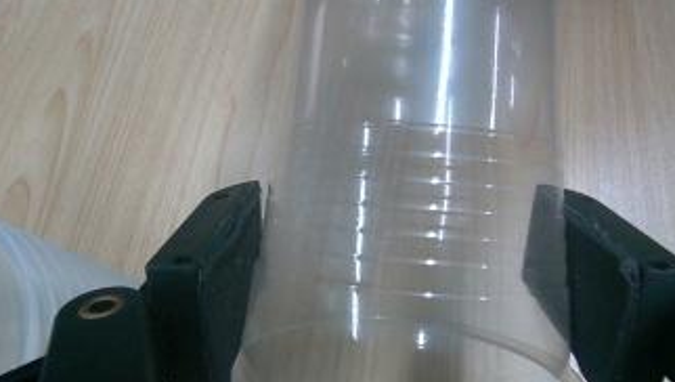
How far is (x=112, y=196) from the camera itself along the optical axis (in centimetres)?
20.2

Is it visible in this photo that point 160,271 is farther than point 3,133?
No

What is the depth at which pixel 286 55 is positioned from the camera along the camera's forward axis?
8.62 inches

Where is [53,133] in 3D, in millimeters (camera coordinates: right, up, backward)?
(-136, 28, -222)

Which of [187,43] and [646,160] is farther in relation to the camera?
[187,43]

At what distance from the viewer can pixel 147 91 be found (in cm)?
22.4

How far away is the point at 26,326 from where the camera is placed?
94 millimetres

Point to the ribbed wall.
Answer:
(424, 210)

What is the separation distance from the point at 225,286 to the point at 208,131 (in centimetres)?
14.0

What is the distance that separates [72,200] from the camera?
204 millimetres

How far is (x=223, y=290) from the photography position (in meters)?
0.080

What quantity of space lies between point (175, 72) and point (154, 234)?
3.31 inches

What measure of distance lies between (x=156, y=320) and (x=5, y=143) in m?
0.206

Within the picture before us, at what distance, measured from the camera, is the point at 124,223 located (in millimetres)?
194

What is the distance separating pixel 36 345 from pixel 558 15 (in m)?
0.225

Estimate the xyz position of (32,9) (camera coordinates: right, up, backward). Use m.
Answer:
(-0.173, 0.103, -0.264)

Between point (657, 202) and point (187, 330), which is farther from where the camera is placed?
point (657, 202)

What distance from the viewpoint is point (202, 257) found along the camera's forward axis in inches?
2.95
